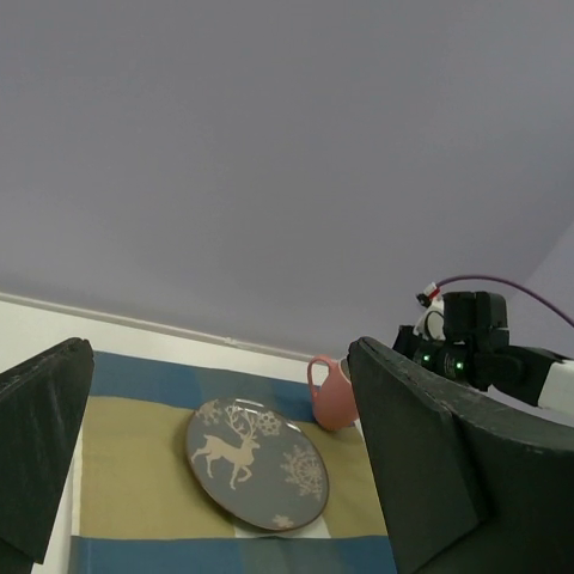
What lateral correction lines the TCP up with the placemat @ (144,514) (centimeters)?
Left: 9.8 centimeters.

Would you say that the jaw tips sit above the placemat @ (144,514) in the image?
Yes.

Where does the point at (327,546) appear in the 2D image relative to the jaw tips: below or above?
Below.

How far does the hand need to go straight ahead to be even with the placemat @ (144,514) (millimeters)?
Approximately 52 millimeters.

